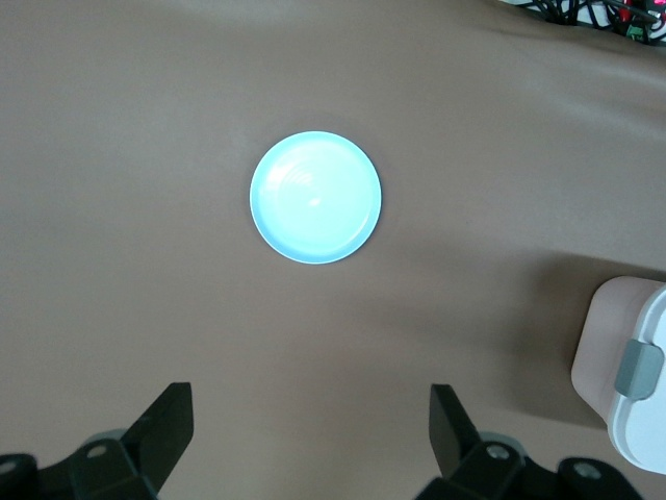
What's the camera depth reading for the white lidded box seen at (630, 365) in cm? 46 cm
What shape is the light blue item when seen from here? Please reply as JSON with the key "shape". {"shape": "circle"}
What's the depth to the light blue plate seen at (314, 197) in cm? 58 cm
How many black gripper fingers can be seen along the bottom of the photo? There are two black gripper fingers.
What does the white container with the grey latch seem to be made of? Most likely plastic
